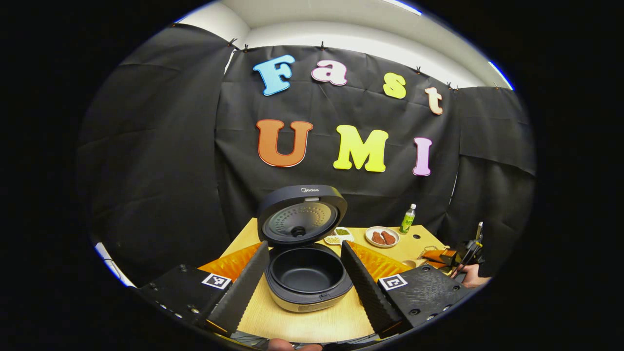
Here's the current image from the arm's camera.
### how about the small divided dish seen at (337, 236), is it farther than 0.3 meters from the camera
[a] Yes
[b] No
[a] Yes

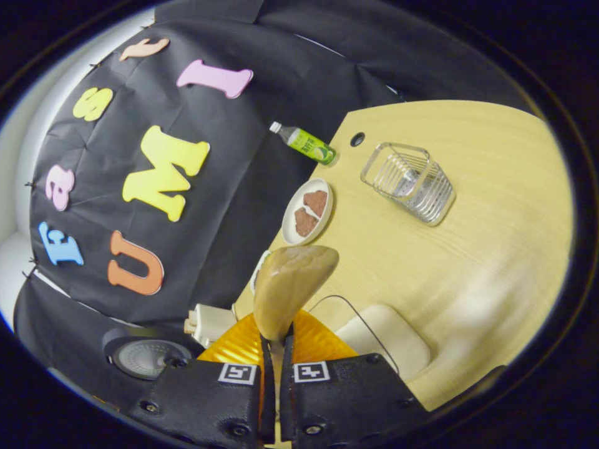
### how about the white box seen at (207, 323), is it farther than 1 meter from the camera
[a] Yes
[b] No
[b] No

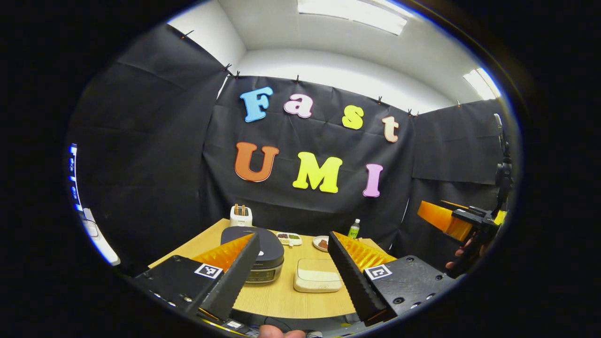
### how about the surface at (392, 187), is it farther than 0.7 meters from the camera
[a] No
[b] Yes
[b] Yes

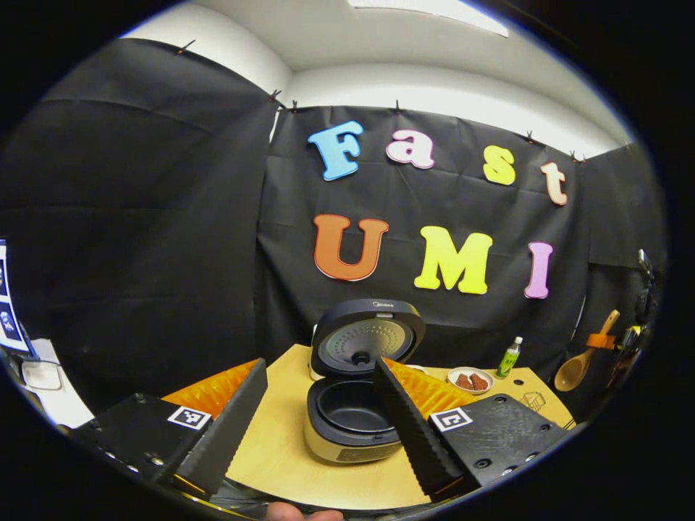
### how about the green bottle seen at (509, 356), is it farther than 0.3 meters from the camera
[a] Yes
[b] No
[a] Yes

